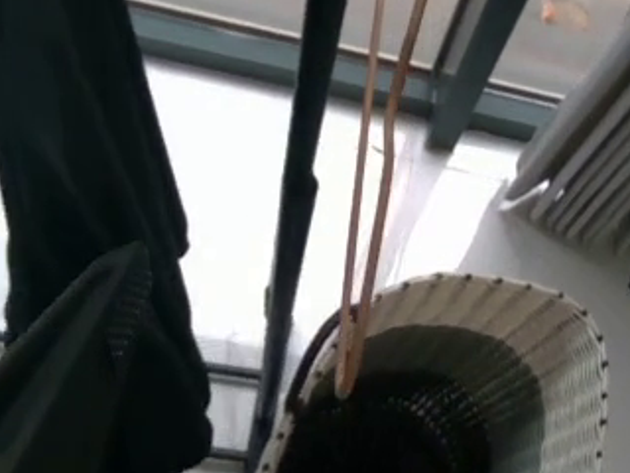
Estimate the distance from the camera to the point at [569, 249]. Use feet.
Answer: 4.7
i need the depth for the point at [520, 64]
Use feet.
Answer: 4.9
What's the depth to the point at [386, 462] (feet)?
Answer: 3.7
